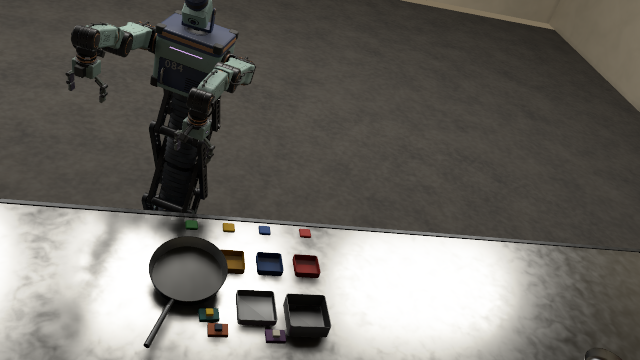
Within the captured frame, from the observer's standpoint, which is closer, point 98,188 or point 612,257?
point 612,257

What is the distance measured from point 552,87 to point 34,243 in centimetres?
621.0

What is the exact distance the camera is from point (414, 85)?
6136mm

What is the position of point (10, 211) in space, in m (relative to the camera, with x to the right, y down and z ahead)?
(-1.163, 0.118, 2.287)

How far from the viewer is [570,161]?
568.3cm

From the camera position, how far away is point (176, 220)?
247.0cm

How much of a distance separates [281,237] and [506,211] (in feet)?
8.995

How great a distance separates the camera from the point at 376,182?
4628mm

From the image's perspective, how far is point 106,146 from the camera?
4.165m

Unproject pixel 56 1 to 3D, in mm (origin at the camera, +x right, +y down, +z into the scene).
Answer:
(-2443, -1655, 5643)

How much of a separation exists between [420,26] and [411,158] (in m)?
3.049

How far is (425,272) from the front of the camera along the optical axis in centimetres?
259.7

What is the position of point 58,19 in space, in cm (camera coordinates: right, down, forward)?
(-231.4, -142.0, 538.6)

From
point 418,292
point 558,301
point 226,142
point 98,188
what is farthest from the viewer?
point 226,142

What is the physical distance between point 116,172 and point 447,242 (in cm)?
227.8

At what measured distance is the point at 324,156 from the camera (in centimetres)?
473.0

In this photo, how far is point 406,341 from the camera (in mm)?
2269

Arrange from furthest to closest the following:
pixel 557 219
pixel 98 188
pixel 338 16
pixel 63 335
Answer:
pixel 338 16 → pixel 557 219 → pixel 98 188 → pixel 63 335

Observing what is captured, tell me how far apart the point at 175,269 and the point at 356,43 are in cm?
482.3

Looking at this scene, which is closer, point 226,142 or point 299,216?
point 299,216

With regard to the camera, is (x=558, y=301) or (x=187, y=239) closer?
(x=187, y=239)

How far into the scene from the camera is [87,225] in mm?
2328

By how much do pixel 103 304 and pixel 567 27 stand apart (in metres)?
8.071
